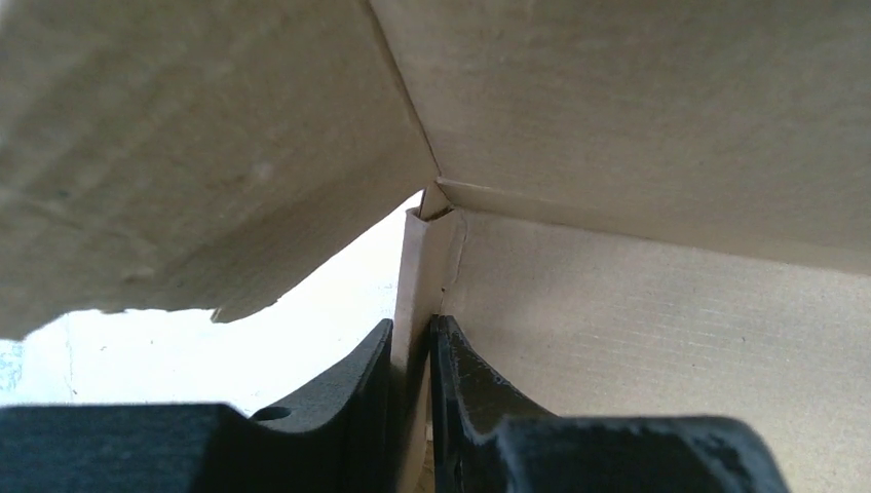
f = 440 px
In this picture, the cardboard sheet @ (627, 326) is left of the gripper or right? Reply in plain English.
Should be right.
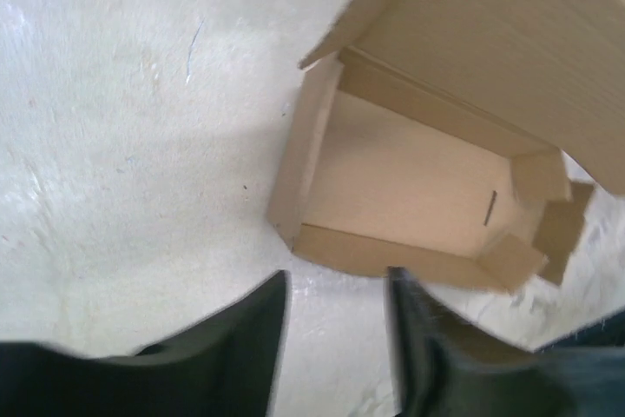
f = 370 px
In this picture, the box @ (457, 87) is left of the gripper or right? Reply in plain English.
Should be right.
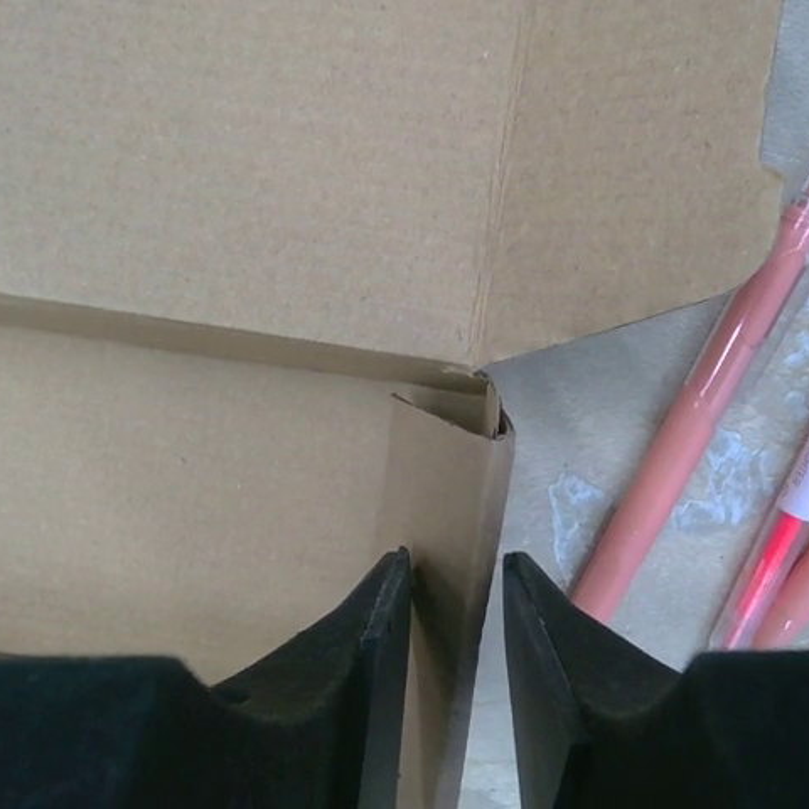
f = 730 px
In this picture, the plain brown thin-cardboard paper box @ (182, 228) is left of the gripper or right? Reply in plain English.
Should be left.
